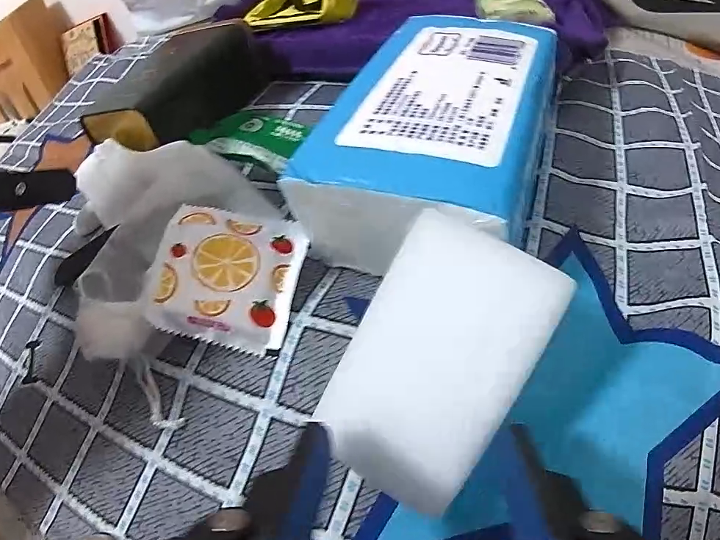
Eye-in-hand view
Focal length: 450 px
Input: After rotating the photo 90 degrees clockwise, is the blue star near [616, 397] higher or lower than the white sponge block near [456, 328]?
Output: lower
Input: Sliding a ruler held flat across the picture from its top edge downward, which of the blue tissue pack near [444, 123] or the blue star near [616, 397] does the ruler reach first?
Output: the blue tissue pack
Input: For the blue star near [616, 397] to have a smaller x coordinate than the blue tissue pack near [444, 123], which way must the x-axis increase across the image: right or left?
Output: left
